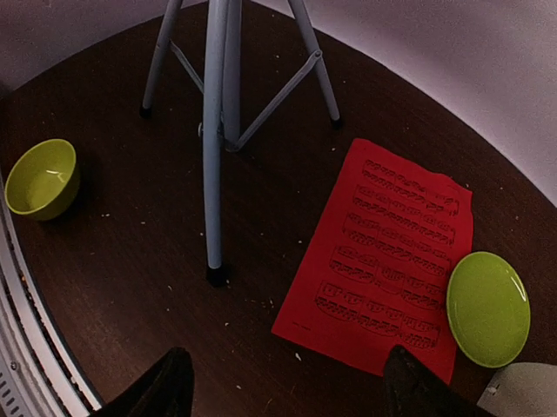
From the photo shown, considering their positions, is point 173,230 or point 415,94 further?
point 415,94

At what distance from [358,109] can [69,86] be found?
0.545m

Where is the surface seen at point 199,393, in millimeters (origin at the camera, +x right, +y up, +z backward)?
(-78, -177, -232)

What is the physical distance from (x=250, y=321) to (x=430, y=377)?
0.761ft

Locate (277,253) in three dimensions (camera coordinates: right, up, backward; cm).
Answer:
(-0.6, -5.1, -31.7)

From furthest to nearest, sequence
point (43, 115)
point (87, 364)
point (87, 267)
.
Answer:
point (43, 115), point (87, 267), point (87, 364)

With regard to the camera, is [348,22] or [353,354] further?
[348,22]

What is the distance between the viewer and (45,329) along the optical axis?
233mm

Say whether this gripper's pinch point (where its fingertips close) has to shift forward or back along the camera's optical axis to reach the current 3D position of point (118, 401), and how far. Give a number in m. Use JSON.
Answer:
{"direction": "back", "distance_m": 0.036}

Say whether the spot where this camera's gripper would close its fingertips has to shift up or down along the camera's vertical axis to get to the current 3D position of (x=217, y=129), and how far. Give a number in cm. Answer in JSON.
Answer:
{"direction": "up", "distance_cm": 11.1}

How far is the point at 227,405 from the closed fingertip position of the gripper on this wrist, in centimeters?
19.7

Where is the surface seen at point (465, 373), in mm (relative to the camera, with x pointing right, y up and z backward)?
(211, -194, -258)

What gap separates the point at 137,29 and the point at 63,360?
0.683 meters

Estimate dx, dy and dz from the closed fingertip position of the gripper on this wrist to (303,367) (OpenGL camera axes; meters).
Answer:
(0.018, -0.101, -0.165)

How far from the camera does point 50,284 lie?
0.260 m

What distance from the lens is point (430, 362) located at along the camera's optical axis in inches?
10.42

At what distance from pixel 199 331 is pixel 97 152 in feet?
0.947

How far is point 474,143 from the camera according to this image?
46.6cm

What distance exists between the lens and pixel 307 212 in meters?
0.348

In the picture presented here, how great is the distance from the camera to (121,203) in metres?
0.325

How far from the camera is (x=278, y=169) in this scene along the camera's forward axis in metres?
0.376

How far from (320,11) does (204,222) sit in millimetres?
581

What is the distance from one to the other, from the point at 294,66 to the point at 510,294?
0.515m

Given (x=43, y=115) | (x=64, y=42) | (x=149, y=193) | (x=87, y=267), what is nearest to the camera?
(x=87, y=267)

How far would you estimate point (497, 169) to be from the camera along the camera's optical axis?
1.441ft

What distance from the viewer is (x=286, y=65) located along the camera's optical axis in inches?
19.93

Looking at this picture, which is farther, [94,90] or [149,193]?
[94,90]
